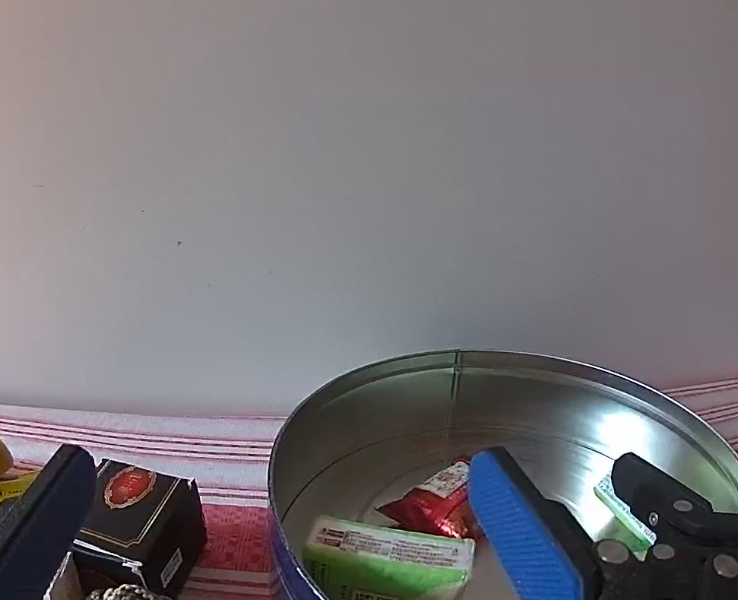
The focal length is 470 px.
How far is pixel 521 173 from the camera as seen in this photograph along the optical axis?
1.092ft

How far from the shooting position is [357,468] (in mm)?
284

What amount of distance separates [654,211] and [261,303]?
0.346 m

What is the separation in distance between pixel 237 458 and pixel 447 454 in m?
0.147

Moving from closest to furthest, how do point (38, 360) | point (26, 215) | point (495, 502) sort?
point (495, 502) < point (26, 215) < point (38, 360)

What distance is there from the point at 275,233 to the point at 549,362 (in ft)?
0.714

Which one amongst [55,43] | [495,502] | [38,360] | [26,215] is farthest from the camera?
[38,360]

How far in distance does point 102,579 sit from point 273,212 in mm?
254

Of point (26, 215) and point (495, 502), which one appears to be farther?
point (26, 215)

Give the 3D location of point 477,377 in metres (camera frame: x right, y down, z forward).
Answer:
(0.081, 0.055, 0.334)

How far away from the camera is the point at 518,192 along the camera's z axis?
0.337 m

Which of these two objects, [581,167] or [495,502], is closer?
[495,502]

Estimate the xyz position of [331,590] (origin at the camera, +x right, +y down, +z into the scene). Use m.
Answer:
(-0.010, 0.116, 0.162)

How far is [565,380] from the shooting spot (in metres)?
0.317

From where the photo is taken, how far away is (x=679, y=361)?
40.7 cm

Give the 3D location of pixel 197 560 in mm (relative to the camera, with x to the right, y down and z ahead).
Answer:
(-84, 137, 205)

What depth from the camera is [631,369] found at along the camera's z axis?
1.312ft

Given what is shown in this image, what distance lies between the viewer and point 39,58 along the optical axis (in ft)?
0.847

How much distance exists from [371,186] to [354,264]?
0.057 meters

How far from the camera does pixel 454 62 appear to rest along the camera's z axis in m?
0.303

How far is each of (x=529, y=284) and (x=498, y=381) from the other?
8.2cm

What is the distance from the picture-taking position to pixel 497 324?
14.39 inches
